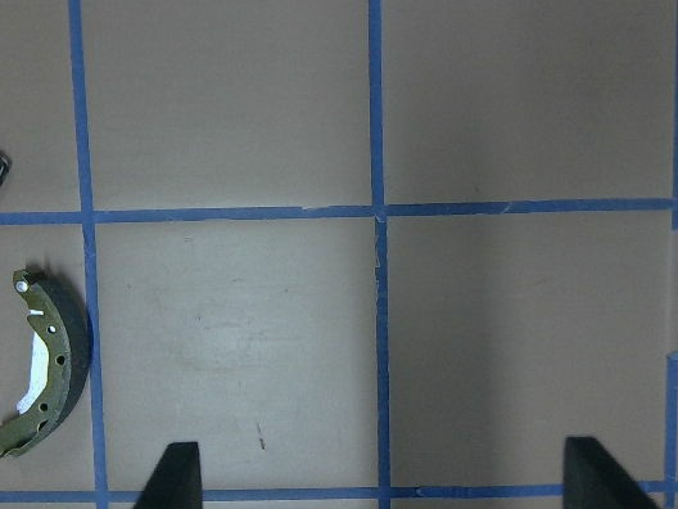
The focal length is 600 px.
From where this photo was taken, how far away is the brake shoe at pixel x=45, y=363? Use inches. 19.1 in
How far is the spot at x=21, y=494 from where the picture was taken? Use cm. 50.9 cm
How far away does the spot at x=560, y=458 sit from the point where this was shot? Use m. 0.508 m
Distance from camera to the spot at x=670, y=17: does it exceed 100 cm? no
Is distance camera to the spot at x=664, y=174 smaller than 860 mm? yes
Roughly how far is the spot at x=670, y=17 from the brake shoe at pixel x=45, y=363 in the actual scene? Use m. 0.574 m
